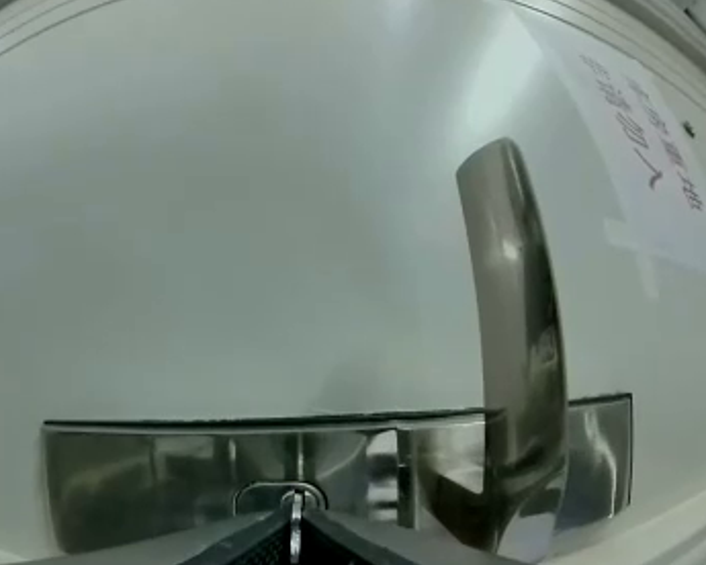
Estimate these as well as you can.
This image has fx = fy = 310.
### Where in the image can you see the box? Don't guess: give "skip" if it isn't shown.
skip

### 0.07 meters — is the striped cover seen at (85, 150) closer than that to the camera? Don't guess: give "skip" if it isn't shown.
skip

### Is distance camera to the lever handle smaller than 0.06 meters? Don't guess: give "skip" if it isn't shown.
No

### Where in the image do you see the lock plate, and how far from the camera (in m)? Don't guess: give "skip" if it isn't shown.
(142, 467), 0.095 meters

